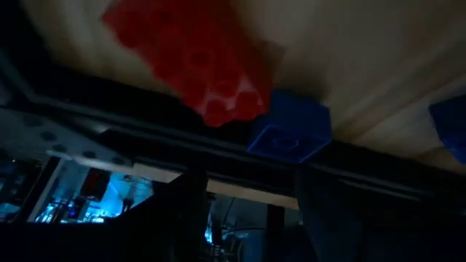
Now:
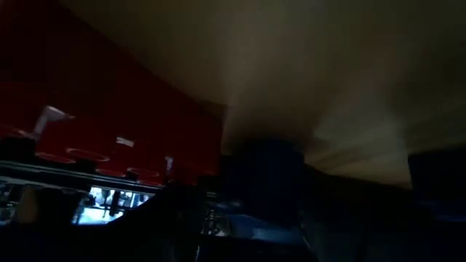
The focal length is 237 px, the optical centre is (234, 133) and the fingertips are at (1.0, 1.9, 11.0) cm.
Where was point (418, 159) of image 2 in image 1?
[443, 108]
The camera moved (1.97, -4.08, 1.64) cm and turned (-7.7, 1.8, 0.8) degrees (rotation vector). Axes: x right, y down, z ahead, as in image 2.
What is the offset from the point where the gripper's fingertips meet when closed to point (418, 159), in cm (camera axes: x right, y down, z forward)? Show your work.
Same point in image 1: (443, 108)
Lens distortion: small
With the camera's turn undone = (443, 108) rotated by (7.7, -1.8, -0.8) degrees = (434, 73)
Disparity in y = 73 − 159 = -86 px
Pixels from centre = 73 − 133 = -60 px
Depth = (focal length × move down − pixels from centre × move ahead) ÷ disparity = (237 × (-4.08) − (-60) × 1.64) ÷ (-86) = (-966.96 − (-98.4)) ÷ (-86) = -868.56 ÷ (-86) = 10.1 cm
Right of the camera ≈ 8.0 cm
Down from the camera ≈ 1.2 cm
Offset = (right, down, depth) − fingertips = (8.0, 1.2, 10.1) − (1.0, 1.9, 11.0) = (7.0, -0.7, -0.9) cm
Between the fingers? no
